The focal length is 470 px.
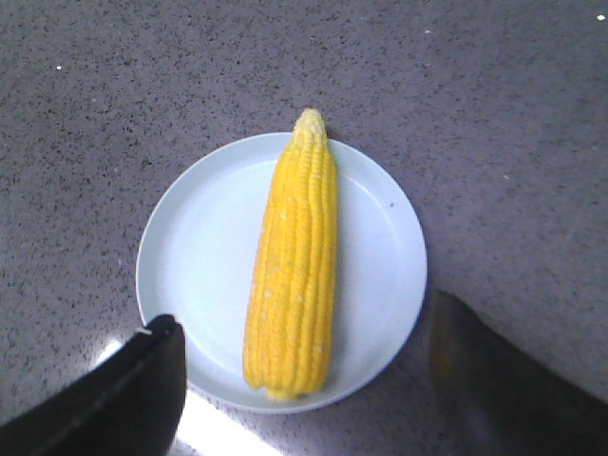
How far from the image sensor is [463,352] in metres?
0.097

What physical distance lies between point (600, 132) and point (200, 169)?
286 millimetres

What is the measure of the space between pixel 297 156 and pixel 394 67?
13.1 centimetres

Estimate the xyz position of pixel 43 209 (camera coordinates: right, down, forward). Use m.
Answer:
(-0.187, -0.005, 0.343)

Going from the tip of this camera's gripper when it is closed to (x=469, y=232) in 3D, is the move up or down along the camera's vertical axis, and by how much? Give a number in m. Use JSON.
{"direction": "up", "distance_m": 0.022}

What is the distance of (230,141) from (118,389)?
28.7 centimetres

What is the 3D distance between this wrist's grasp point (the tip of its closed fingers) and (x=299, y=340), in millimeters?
145

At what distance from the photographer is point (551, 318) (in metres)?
0.298

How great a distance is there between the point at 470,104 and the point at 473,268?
126 millimetres

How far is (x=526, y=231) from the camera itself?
1.040 feet

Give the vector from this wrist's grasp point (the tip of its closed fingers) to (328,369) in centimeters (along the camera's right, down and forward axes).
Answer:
(1.4, 6.1, 17.0)

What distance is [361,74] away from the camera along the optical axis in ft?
1.200

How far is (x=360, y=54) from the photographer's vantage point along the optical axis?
1.220 feet

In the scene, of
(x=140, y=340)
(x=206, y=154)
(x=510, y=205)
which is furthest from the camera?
(x=206, y=154)

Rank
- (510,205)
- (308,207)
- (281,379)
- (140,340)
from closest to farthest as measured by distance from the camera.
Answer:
1. (140,340)
2. (281,379)
3. (308,207)
4. (510,205)

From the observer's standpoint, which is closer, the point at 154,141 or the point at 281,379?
the point at 281,379

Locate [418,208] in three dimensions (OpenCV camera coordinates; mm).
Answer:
(82, -6, 326)

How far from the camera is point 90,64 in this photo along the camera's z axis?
0.384 m

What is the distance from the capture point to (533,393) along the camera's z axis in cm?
7.5

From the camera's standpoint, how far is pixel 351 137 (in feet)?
1.143

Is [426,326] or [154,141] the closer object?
[426,326]

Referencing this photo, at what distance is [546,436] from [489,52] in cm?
35.6

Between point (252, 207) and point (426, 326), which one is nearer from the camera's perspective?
point (426, 326)

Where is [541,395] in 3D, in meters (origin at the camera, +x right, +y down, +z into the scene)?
(0.038, 0.028, 0.075)

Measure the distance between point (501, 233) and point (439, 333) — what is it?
0.230m

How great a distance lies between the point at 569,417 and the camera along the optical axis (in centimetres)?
6.8

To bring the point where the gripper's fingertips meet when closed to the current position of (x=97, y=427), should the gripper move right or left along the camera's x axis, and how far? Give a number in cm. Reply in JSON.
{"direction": "left", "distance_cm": 3.4}
